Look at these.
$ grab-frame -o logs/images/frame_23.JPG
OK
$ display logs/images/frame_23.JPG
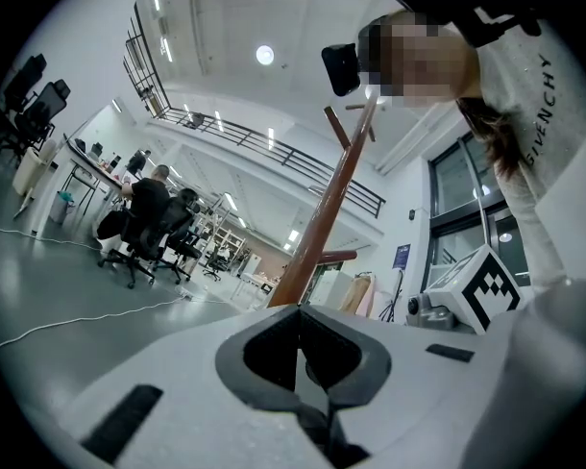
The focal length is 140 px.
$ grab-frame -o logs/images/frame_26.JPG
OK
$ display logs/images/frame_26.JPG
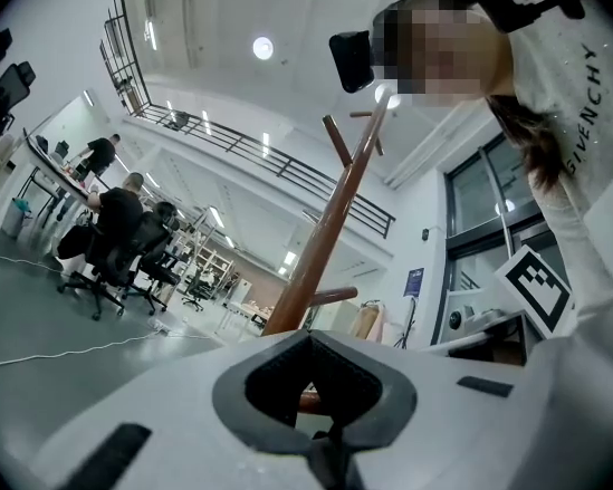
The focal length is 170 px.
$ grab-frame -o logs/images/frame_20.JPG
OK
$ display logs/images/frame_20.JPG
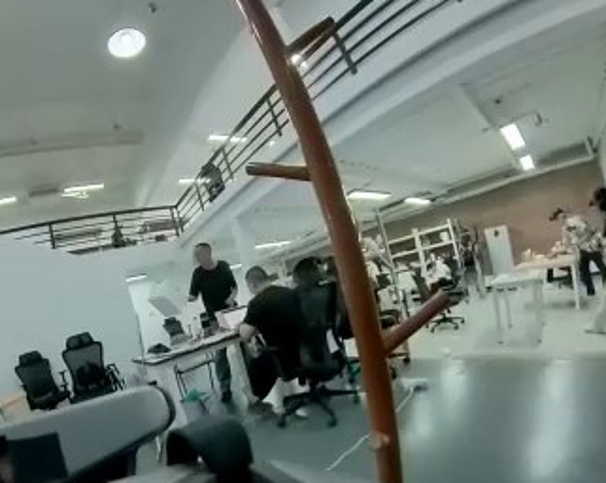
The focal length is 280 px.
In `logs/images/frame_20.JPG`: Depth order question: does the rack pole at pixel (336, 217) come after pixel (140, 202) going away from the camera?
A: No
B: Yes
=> A
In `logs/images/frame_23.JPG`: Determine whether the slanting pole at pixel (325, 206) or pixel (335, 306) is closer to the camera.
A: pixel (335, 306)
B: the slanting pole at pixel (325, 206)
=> B
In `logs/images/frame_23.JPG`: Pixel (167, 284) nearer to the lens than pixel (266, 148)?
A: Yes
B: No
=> A
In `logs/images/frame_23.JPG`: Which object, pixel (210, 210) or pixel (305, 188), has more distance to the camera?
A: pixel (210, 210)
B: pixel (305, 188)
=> B
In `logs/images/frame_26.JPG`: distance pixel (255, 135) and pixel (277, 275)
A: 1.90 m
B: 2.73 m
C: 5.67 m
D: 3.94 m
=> D
